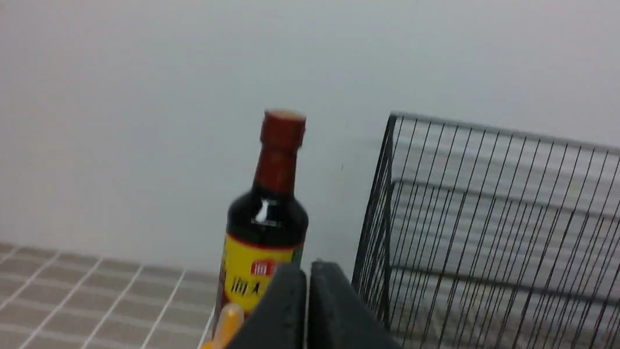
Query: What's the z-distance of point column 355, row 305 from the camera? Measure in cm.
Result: approx. 9.4cm
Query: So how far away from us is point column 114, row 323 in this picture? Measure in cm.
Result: approx. 52.0cm
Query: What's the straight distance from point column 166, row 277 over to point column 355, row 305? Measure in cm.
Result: approx. 56.1cm
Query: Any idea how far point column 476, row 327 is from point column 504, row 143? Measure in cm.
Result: approx. 21.8cm
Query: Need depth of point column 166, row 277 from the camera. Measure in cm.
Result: approx. 61.8cm
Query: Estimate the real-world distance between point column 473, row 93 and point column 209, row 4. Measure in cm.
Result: approx. 28.1cm
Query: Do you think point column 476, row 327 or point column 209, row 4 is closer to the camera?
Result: point column 209, row 4
